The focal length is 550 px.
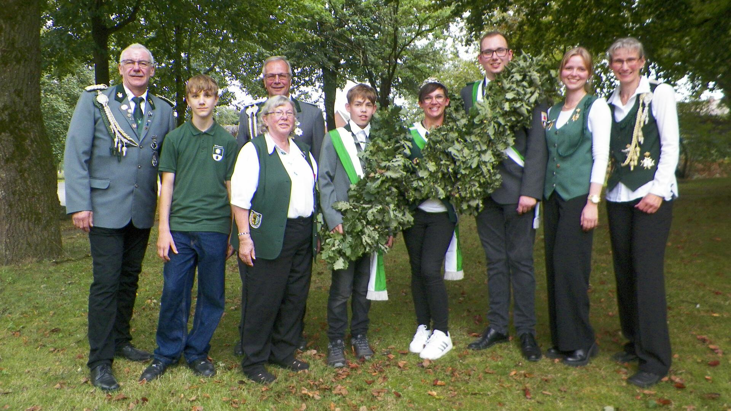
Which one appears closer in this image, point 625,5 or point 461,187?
point 461,187

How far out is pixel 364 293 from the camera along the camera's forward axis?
16.9ft

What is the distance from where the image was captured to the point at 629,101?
4410 mm

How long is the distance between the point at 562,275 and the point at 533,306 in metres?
0.49

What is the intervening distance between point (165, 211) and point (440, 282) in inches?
98.1

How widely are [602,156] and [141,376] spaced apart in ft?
13.7

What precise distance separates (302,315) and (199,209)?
4.46ft

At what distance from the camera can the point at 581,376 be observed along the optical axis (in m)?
4.55

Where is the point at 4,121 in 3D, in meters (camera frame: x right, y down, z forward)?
(-5.53, -1.29, 8.41)

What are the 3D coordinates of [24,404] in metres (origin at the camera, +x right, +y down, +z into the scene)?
(-2.59, 1.51, 4.17)

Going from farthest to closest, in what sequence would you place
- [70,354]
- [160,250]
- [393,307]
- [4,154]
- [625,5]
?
[625,5] → [4,154] → [393,307] → [70,354] → [160,250]

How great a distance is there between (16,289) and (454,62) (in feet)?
103

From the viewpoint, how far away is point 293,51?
24.2 meters

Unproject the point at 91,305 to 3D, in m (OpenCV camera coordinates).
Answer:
(-2.24, 0.82, 4.48)

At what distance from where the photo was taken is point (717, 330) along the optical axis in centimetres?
559

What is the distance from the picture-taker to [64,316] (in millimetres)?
6461

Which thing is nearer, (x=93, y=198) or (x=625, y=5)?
(x=93, y=198)

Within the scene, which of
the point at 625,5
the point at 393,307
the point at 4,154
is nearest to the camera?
the point at 393,307

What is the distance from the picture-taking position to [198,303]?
4758mm

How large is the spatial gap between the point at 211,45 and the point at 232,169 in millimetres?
18355

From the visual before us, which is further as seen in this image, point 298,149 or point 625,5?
point 625,5

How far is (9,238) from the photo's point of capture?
8625mm

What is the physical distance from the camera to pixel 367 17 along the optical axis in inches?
979
